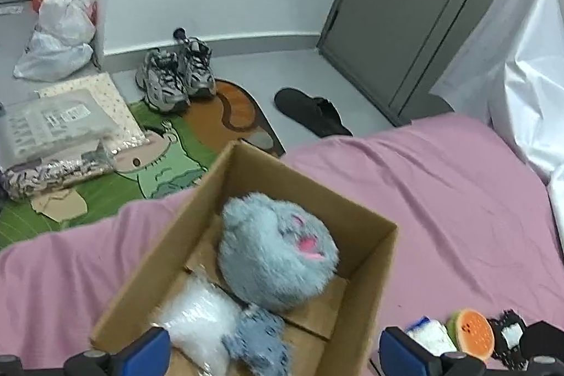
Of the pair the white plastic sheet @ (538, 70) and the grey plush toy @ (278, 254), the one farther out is the white plastic sheet.
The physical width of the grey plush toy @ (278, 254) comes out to 3 in.
